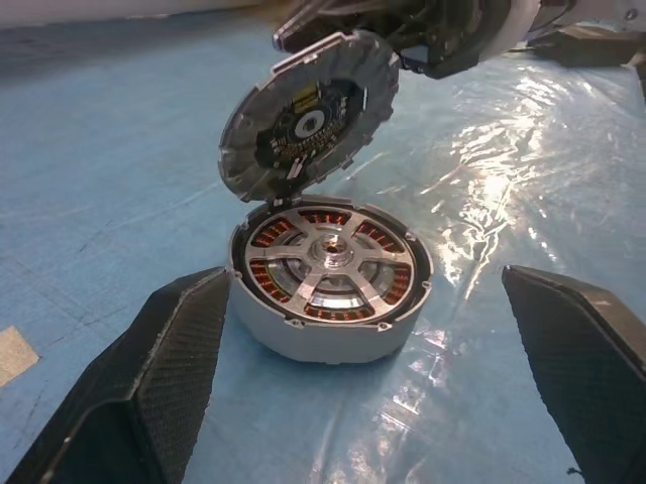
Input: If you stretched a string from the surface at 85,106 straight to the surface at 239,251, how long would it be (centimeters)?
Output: It's about 26.6 cm.
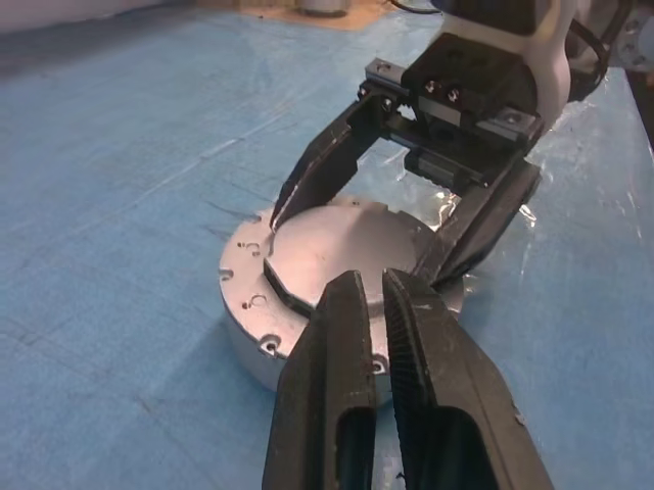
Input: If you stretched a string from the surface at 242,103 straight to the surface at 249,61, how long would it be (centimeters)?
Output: It's about 12.6 cm.
